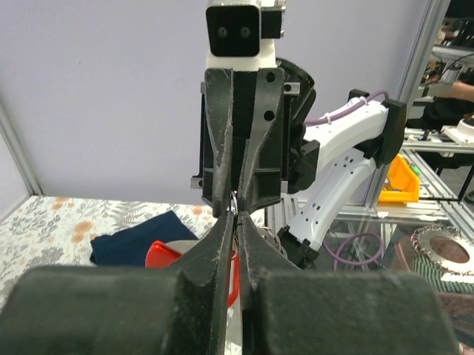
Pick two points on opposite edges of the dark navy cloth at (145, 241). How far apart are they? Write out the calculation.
True size ≈ 22.2 cm
Edge pixels: (92, 261), (186, 227)
Size in pixels = sqrt((186 - 92)^2 + (261 - 227)^2) = 100 px
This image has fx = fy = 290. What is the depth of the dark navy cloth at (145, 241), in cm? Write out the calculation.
Depth = focal length * true size / size in pixels = 290 * 22.2 / 100 = 64.4 cm
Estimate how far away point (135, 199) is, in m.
0.905
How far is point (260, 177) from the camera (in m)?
0.211
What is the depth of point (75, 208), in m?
0.816
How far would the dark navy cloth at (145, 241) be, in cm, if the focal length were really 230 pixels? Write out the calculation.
Depth = focal length * true size / size in pixels = 230 * 22.2 / 100 = 51.1 cm
